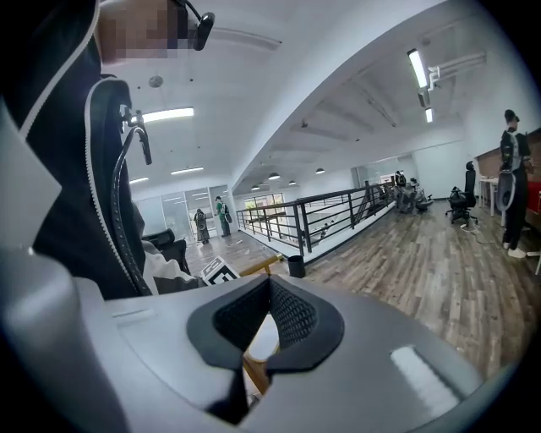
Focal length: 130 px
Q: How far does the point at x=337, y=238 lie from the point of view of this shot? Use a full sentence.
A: The point at x=337, y=238 has a depth from the camera of 2.39 m.
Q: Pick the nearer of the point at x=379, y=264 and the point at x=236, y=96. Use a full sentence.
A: In the depth comparison of the point at x=379, y=264 and the point at x=236, y=96, the closer one is the point at x=379, y=264.
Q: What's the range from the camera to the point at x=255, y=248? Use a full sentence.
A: The point at x=255, y=248 sits 3.19 m from the camera.
